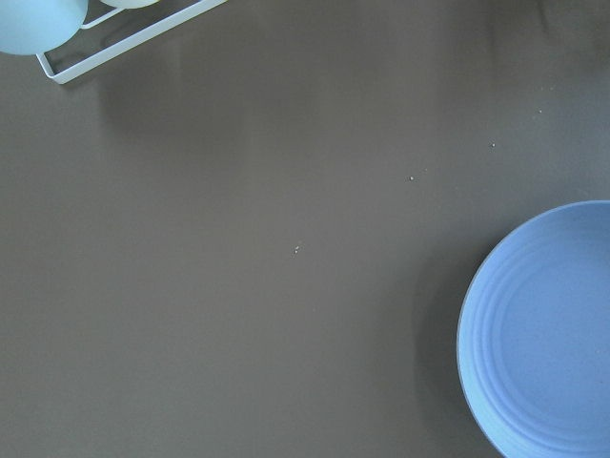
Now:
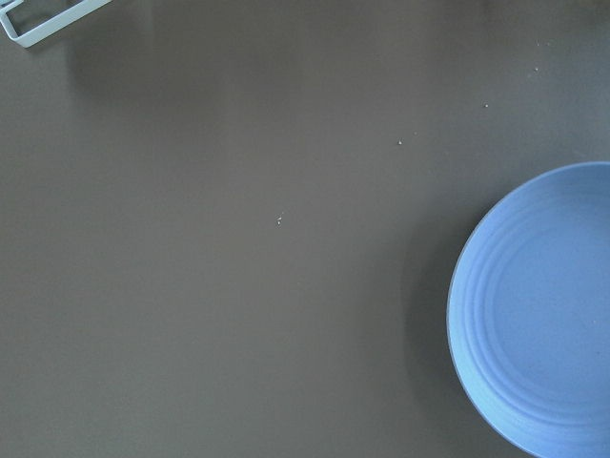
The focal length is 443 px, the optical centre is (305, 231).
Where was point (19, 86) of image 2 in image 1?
[54, 119]
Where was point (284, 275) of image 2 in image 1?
[301, 302]
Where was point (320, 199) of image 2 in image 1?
[336, 230]
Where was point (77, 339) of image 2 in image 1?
[101, 361]
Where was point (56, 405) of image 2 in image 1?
[79, 426]
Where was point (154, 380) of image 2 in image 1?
[174, 402]
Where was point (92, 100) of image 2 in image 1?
[123, 134]
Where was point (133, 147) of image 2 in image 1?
[160, 178]
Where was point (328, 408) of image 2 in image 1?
[341, 432]
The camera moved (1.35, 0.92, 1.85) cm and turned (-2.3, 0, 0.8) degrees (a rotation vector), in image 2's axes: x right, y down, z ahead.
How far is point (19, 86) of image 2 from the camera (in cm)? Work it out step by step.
Same point in image 1: (54, 119)
Lens distortion: small
Corrected for the turn = (54, 119) rotated by (2.3, 0, -0.8) degrees = (50, 103)
Shift in x = 50 - 19 = 31 px
Pixels from centre = 50 - 305 = -255 px
Depth = (focal length * move right - pixels from centre * move ahead) / shift = (443 * 1.35 - (-255) * 1.85) / 31 = (598.05 - (-471.75)) / 31 = 1069.8 / 31 = 34.5 cm
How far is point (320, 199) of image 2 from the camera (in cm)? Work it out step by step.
Same point in image 1: (336, 230)
Lens distortion: small
Corrected for the turn = (336, 230) rotated by (2.3, 0, -0.8) degrees = (336, 212)
Shift in x = 336 - 320 = 16 px
Pixels from centre = 336 - 305 = 31 px
Depth = (focal length * move right - pixels from centre * move ahead) / shift = (443 * 1.35 - 31 * 1.85) / 16 = (598.05 - 57.35) / 16 = 540.7 / 16 = 33.8 cm
